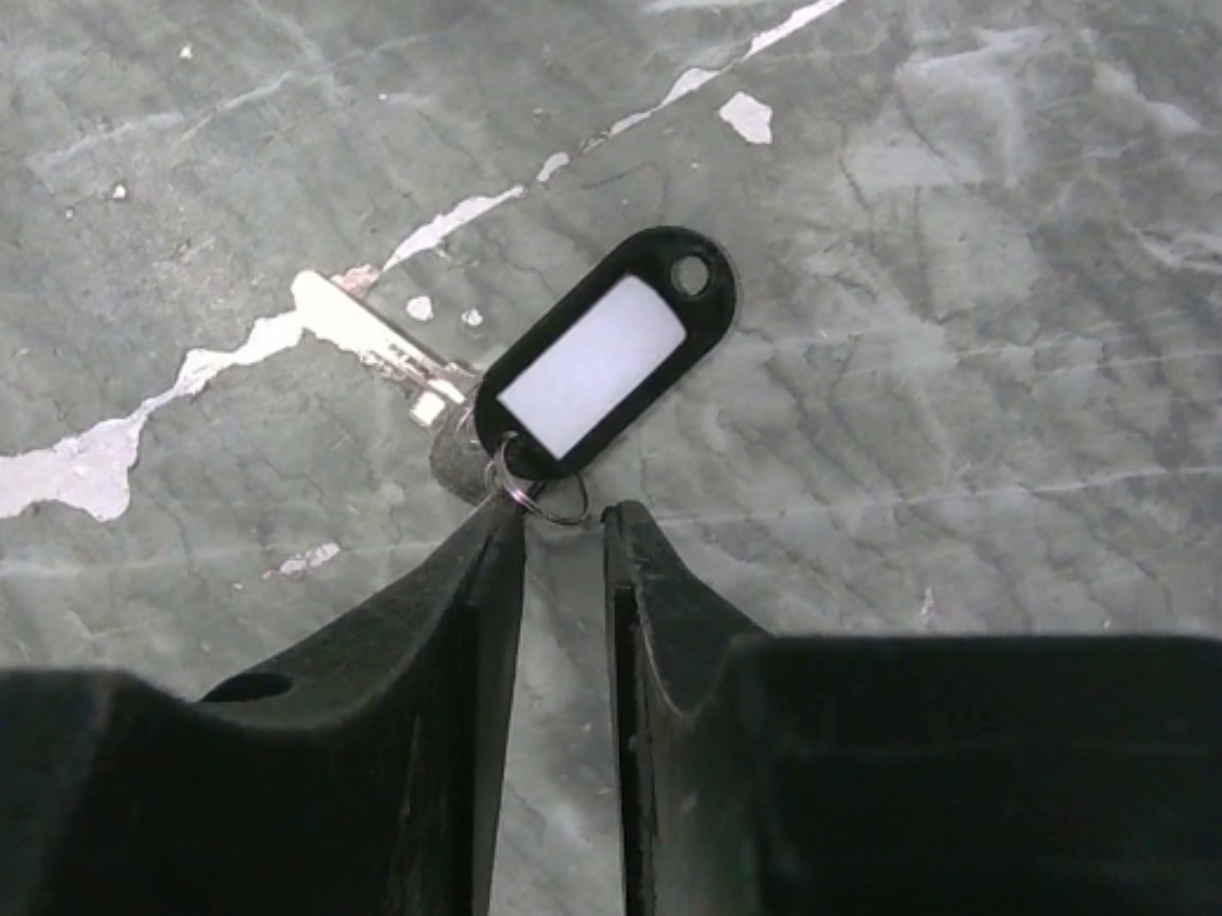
Tell me how wide the black-tagged key at (653, 309) is. No need to be exact.
The width of the black-tagged key at (653, 309) is 22 mm.
Compute the real length of the black-tagged key at (653, 309). No need to be exact.
End to end, the black-tagged key at (653, 309) spans about 45 mm.
Could you estimate how far the black-tagged key at (653, 309) is from the camera? No need to be exact.
Relative to the camera, the black-tagged key at (653, 309) sits at a depth of 149 mm.
